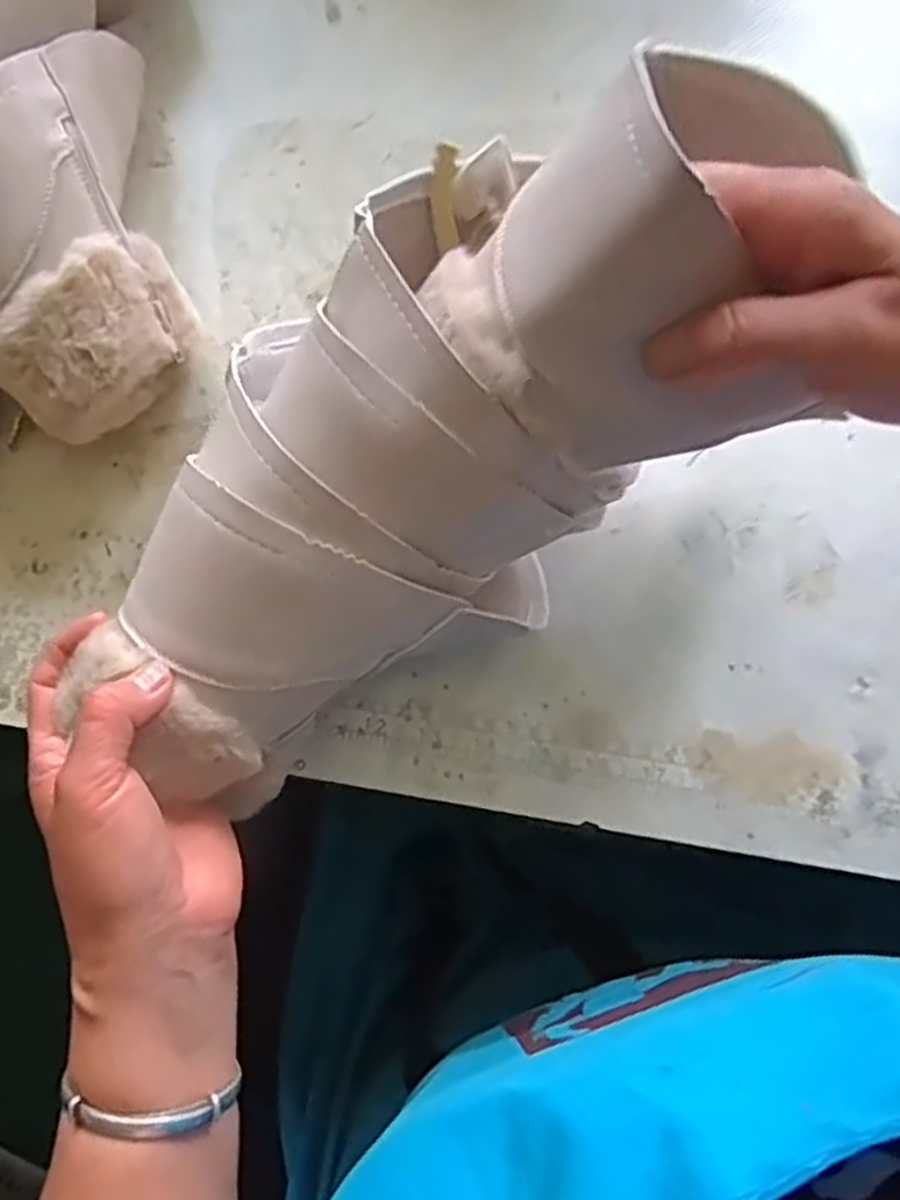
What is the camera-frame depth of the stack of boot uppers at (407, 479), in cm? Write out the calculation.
Edges: (59, 716), (846, 136)
Physical span parallel to the image plane ≈ 37.6 cm
Span in the image = √((846 − 59)² + (716 − 136)²) = 978 px
Focal length ≈ 870 px
Depth = focal length × physical span ÷ span in the image = 870 × 37.6 ÷ 978 = 33.4 cm
